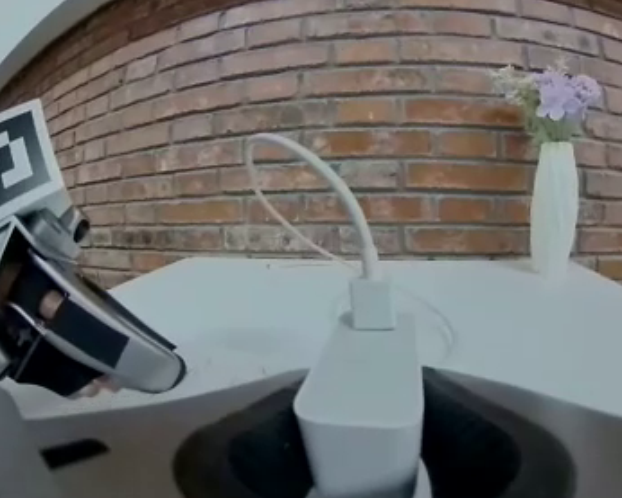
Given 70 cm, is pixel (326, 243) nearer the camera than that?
Yes.

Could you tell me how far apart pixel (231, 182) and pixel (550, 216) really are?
589 mm.

